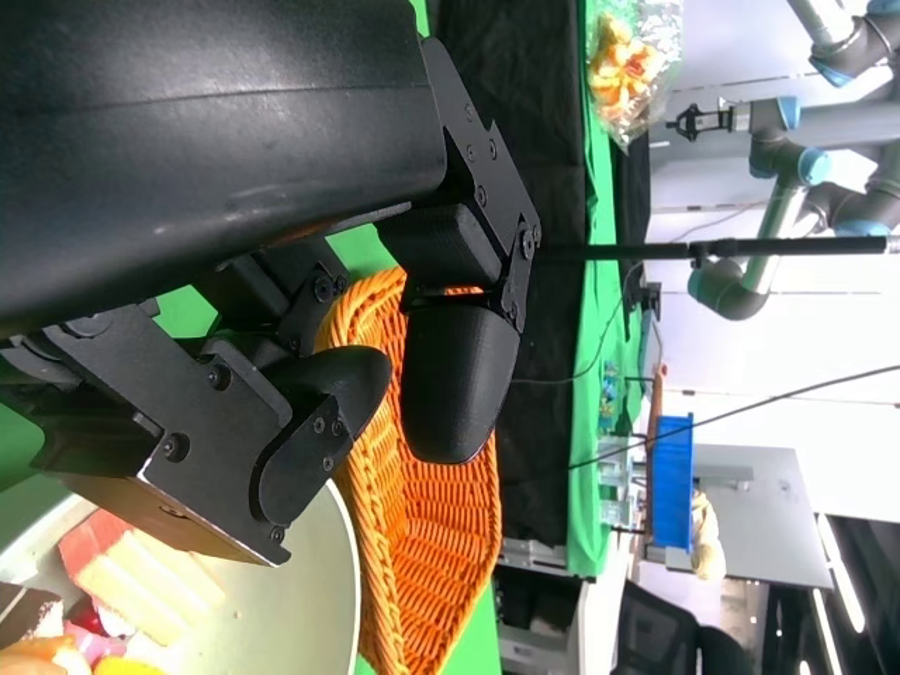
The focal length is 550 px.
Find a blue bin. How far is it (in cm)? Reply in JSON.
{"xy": [672, 450], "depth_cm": 107.9}
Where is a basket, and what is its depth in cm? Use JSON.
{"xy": [426, 519], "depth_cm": 51.1}
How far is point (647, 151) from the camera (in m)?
1.277
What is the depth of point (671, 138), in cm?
148.2
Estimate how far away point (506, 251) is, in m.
0.132
